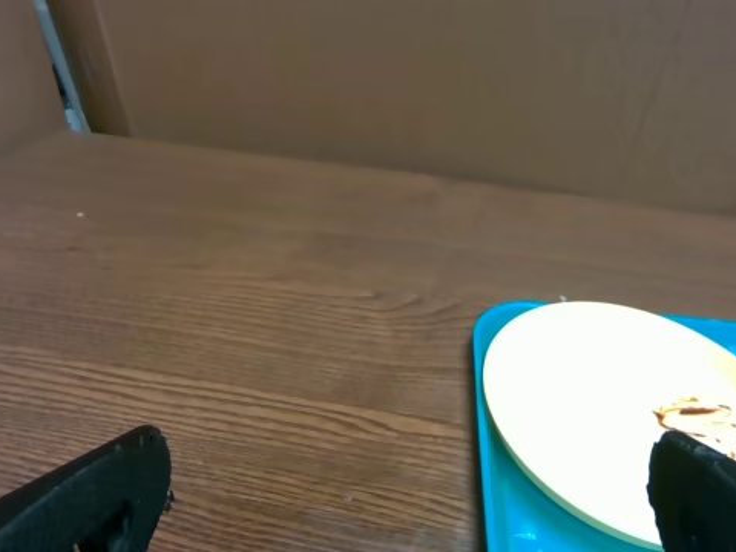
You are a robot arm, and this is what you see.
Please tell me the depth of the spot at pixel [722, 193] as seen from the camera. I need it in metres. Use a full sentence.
The z-distance from the camera to the spot at pixel [722, 193] is 0.543 metres.

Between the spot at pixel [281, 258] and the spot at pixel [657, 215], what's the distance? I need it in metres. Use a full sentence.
The spot at pixel [657, 215] lies at a distance from the spot at pixel [281, 258] of about 0.421 metres.

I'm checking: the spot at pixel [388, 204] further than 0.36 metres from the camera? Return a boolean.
true

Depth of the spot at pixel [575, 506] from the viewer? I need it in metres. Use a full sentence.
The spot at pixel [575, 506] is at a depth of 0.238 metres.

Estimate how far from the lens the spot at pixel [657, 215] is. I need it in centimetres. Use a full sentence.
The estimated depth of the spot at pixel [657, 215] from the camera is 54.2 centimetres.

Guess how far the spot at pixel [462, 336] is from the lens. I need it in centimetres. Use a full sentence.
From the lens, the spot at pixel [462, 336] is about 36.5 centimetres away.

